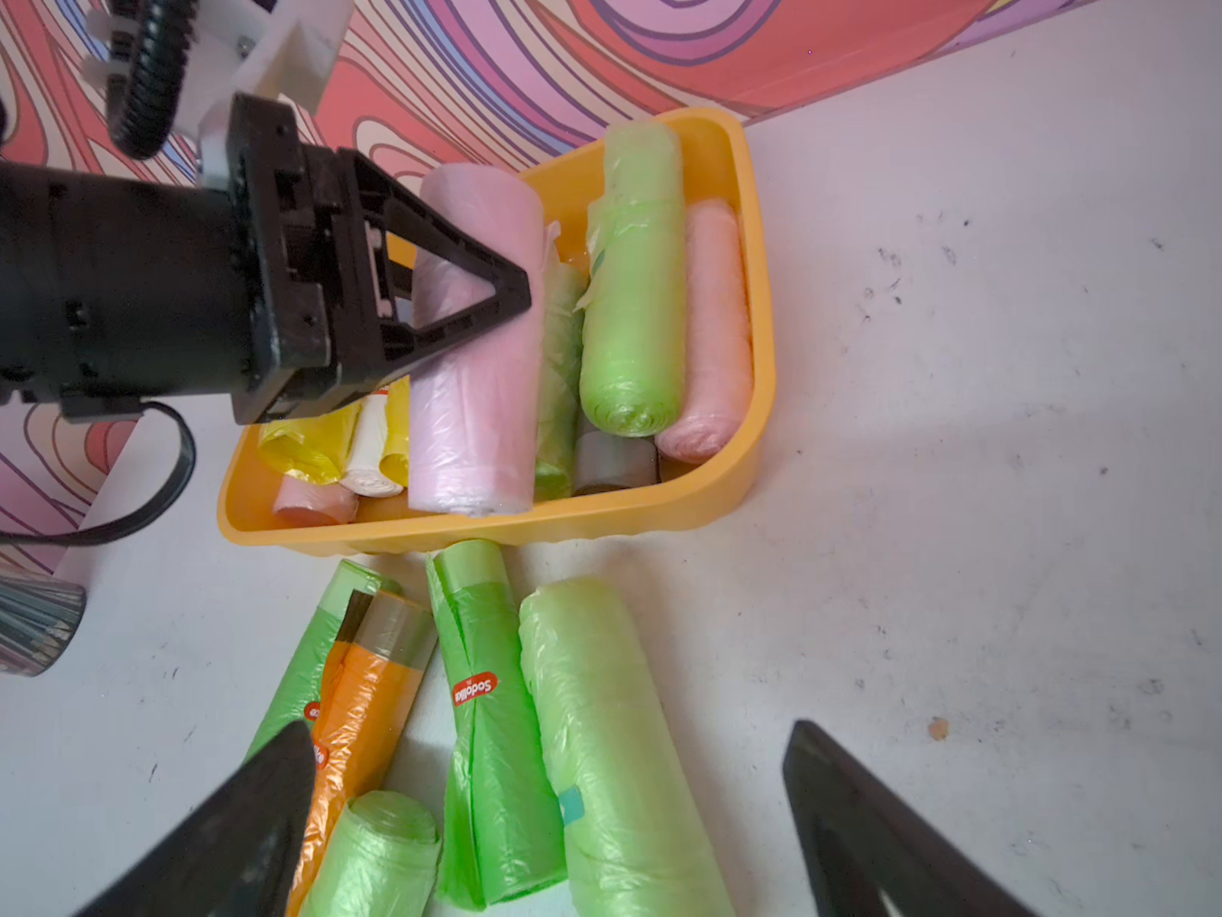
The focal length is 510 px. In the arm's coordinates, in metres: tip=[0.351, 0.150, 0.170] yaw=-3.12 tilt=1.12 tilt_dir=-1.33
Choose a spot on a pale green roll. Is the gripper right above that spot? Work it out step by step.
Pale green roll: pixel (641, 854)
Spot straight below the gripper: (698, 798)
Offset right in the image ~ -0.018 m
Offset up in the image ~ -0.016 m
Image right, in the arm's axes = (cos(yaw), sin(yaw)) = (cos(-3.12), sin(-3.12)) = (-1.000, -0.022)
Image up, in the arm's axes = (-sin(yaw), cos(yaw)) = (0.022, -1.000)
Move = offset right * image right + offset up * image up = -0.018 * (-1.000, -0.022) + (-0.016) * (0.022, -1.000) = (0.018, 0.016) m
New position = tip + move = (0.351, 0.150) + (0.018, 0.016) = (0.369, 0.166) m
Length of the move = sqrt(0.018**2 + 0.016**2) = 0.024 m
Lined up (within 0.02 m)? 0.024 >= 0.02, so no
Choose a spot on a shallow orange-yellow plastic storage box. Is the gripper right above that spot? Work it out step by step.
Shallow orange-yellow plastic storage box: pixel (702, 494)
Spot straight below the gripper: (698, 798)
Offset right in the image ~ 0.026 m
Offset up in the image ~ 0.094 m
Image right, in the arm's axes = (cos(yaw), sin(yaw)) = (cos(-3.12), sin(-3.12)) = (-1.000, -0.022)
Image up, in the arm's axes = (-sin(yaw), cos(yaw)) = (0.022, -1.000)
Move = offset right * image right + offset up * image up = 0.026 * (-1.000, -0.022) + 0.094 * (0.022, -1.000) = (-0.024, -0.095) m
New position = tip + move = (0.351, 0.150) + (-0.024, -0.095) = (0.327, 0.055) m
Length of the move = sqrt((-0.024)**2 + (-0.095)**2) = 0.098 m
Lined up (within 0.02 m)? 0.098 >= 0.02, so no
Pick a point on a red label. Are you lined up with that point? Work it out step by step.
Red label: pixel (477, 685)
Spot straight below the gripper: (698, 798)
Offset right in the image ~ -0.091 m
Offset up in the image ~ 0.043 m
Image right, in the arm's axes = (cos(yaw), sin(yaw)) = (cos(-3.12), sin(-3.12)) = (-1.000, -0.022)
Image up, in the arm's axes = (-sin(yaw), cos(yaw)) = (0.022, -1.000)
Move = offset right * image right + offset up * image up = -0.091 * (-1.000, -0.022) + 0.043 * (0.022, -1.000) = (0.092, -0.041) m
New position = tip + move = (0.351, 0.150) + (0.092, -0.041) = (0.443, 0.109) m
Length of the move = sqrt(0.092**2 + (-0.041)**2) = 0.101 m
Lined up (within 0.02 m)? 0.101 >= 0.02, so no
